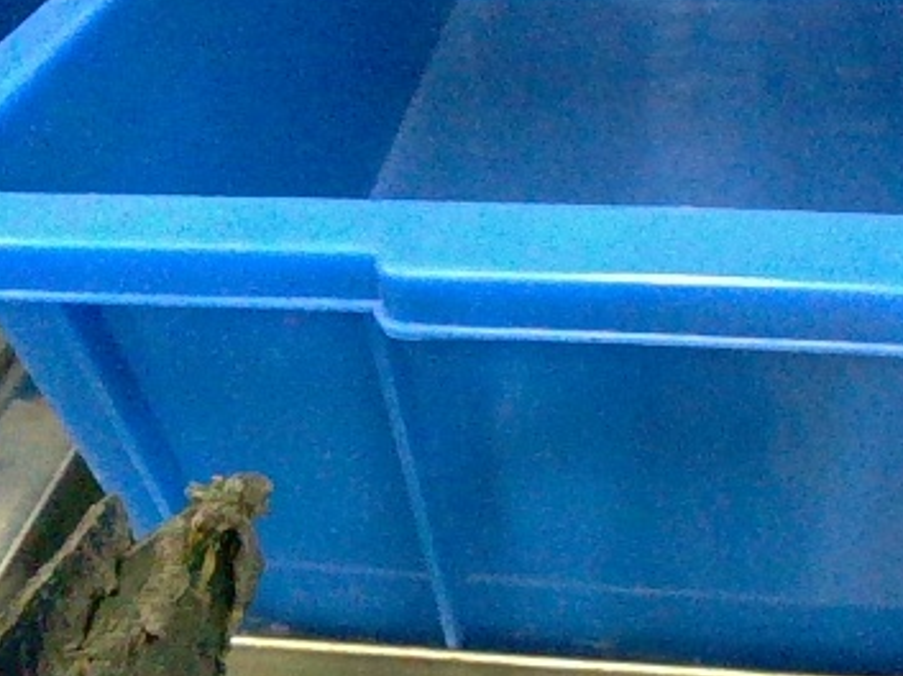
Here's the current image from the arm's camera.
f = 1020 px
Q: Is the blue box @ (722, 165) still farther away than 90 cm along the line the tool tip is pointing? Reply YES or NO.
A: NO.
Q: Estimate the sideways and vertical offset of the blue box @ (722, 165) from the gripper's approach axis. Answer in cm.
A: Right 5.4 cm / down 12.6 cm.
